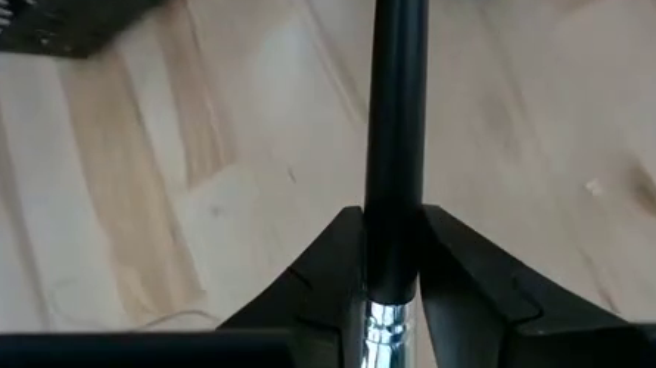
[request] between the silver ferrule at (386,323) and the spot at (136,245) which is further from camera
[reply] the spot at (136,245)
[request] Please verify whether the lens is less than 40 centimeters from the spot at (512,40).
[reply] yes
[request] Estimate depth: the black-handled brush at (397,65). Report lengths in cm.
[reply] approximately 9.5 centimeters
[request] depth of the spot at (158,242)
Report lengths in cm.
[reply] approximately 22.6 centimeters
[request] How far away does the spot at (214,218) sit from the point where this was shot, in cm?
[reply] approximately 21.6 centimeters
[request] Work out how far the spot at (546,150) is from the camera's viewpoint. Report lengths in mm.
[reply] approximately 166 millimeters
